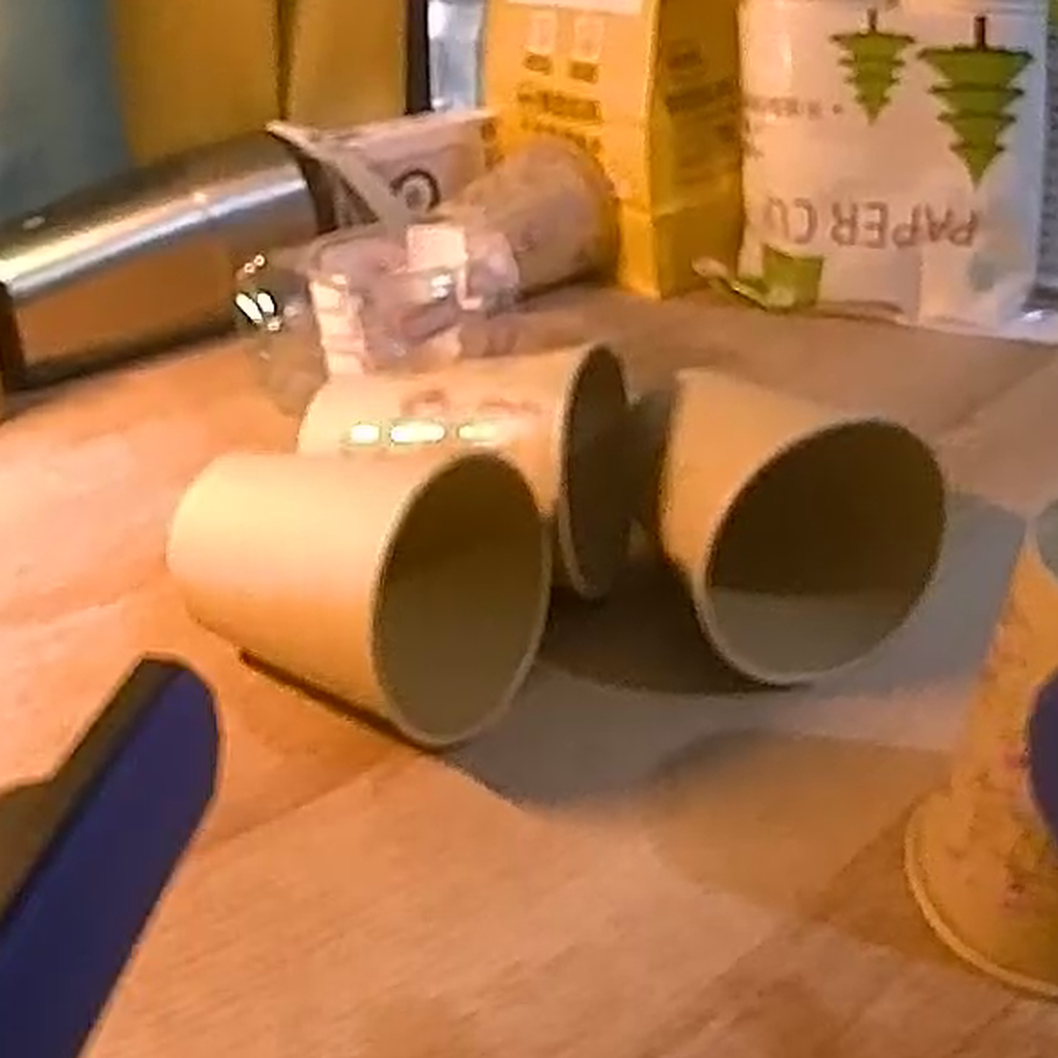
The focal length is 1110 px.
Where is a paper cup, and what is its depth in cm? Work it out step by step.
Pixel: (446, 552)
Edge pixels: (185, 602), (547, 599)
Span in the image = √((547 - 185)² + (602 - 599)²) = 362 px
Physical span ≈ 9.3 cm
Distance from the camera = focal length × physical span / span in the image = 1110 × 9.3 / 362 = 28.5 cm
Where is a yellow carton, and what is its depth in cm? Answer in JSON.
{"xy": [617, 8], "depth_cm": 50.1}
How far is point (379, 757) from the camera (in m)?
0.248
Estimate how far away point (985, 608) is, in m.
0.304
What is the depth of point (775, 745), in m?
0.254
